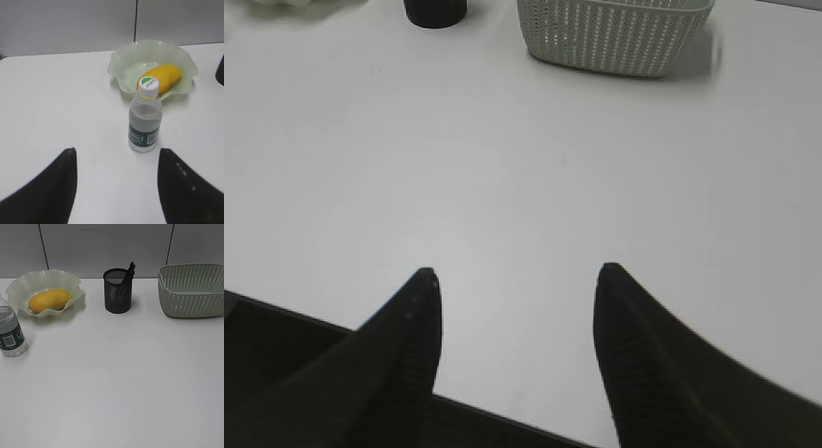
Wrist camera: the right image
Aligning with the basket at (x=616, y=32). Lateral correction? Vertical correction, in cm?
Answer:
10.4 cm right, 4.2 cm up.
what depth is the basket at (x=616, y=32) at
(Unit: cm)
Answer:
46.3 cm.
